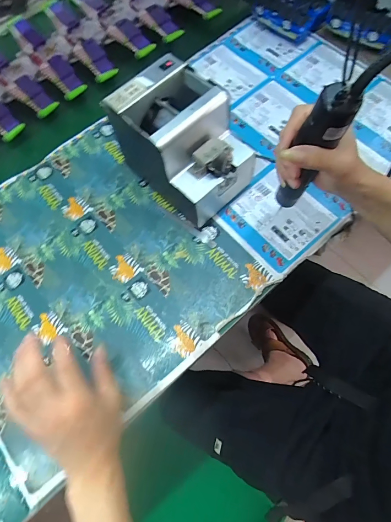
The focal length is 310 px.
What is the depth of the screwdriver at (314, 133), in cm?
35.6
